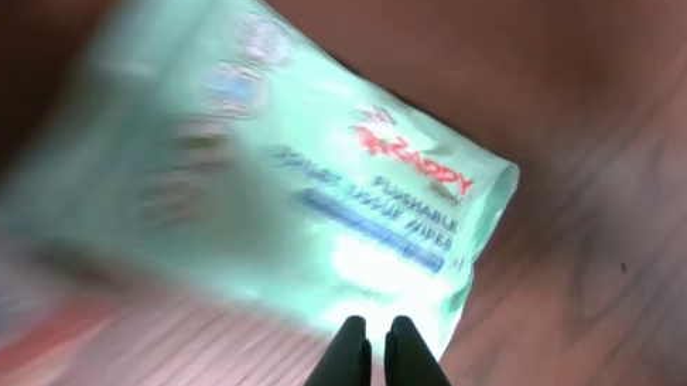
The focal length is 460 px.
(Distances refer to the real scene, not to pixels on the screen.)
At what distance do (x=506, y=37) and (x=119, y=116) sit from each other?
155mm

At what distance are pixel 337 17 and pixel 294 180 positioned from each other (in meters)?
0.067

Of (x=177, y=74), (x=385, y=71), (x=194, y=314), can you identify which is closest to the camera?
(x=177, y=74)

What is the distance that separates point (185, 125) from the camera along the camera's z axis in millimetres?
112

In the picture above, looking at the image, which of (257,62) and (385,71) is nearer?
(257,62)

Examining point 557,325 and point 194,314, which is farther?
point 557,325

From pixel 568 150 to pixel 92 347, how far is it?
206 millimetres

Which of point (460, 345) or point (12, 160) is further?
point (460, 345)

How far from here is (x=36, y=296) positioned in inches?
4.76

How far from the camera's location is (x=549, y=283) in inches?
8.32

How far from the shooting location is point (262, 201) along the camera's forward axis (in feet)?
0.389

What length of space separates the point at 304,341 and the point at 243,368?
0.021 metres

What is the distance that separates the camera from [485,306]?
7.59 inches

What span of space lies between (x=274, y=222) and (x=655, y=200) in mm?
238

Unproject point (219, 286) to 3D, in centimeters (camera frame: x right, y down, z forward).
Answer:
(-3.1, 2.4, 11.9)

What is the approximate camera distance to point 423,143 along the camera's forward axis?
14.0cm

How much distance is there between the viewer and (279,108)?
0.118 meters

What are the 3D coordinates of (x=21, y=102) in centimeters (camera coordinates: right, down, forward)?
(-7.9, -2.2, 11.7)

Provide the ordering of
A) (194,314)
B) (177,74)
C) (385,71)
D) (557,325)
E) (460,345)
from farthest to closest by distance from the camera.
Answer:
(557,325)
(460,345)
(385,71)
(194,314)
(177,74)

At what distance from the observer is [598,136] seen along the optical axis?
225 mm

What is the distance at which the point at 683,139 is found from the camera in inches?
10.42

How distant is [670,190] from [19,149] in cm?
30.9

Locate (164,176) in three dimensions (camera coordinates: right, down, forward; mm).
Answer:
(-42, -4, 111)
